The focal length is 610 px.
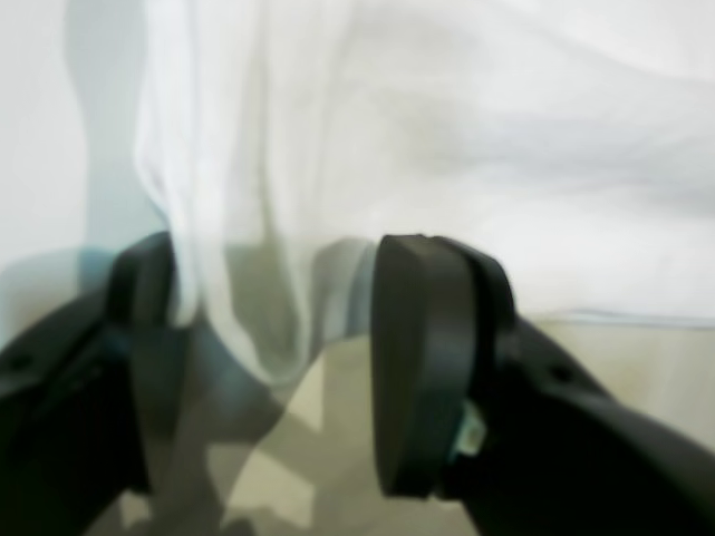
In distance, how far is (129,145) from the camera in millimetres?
110

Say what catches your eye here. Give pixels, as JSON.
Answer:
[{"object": "shirt", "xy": [469, 138]}]

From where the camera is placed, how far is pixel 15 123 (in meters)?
0.10

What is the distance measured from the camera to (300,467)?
0.14m

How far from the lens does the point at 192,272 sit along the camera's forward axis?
109mm

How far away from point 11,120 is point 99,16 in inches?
0.96

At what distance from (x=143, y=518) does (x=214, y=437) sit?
0.081 feet

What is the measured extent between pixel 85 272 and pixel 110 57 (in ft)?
0.13

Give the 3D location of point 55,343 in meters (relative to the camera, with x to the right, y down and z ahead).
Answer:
(-0.043, 0.011, 0.082)

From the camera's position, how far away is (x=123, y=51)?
10.9cm

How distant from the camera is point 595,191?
166mm

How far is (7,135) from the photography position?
4.04 inches

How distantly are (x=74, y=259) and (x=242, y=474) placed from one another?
61 millimetres

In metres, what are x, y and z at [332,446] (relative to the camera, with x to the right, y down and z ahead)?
(-0.006, 0.043, 0.144)

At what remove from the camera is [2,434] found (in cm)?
6.6
